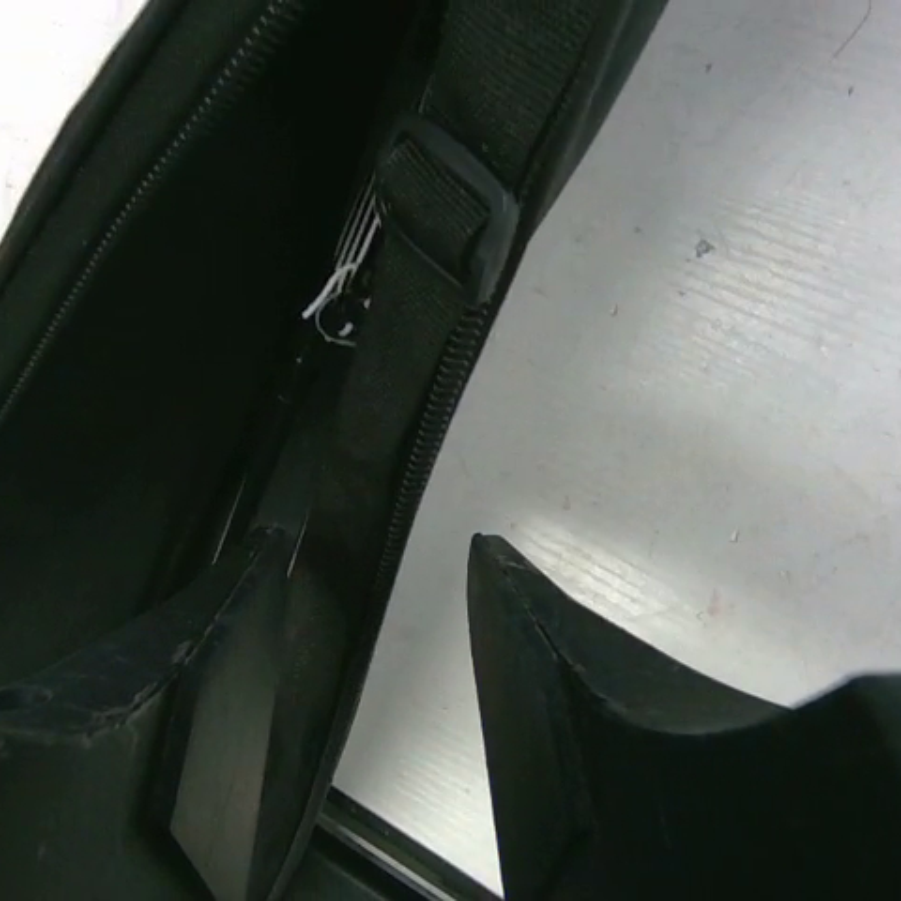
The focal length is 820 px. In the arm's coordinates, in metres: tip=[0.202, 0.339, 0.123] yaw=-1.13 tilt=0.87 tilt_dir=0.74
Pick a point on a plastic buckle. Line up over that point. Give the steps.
Plastic buckle: pixel (458, 158)
Spot straight below the gripper: (394, 538)
Error right in the image: about 0.021 m
Error up in the image: about 0.062 m
Image right, in the arm's axes = (cos(yaw), sin(yaw)) = (cos(-1.13), sin(-1.13)) = (0.427, -0.904)
Image up, in the arm's axes = (-sin(yaw), cos(yaw)) = (0.904, 0.427)
Move = error right * image right + error up * image up = 0.021 * (0.427, -0.904) + 0.062 * (0.904, 0.427) = (0.065, 0.007) m
New position = tip + move = (0.202, 0.339) + (0.065, 0.007) = (0.267, 0.346) m
Length of the move = sqrt(0.065^2 + 0.007^2) = 0.065 m
Lined up before moving (within 0.02 m)? 0.065 >= 0.02, so no
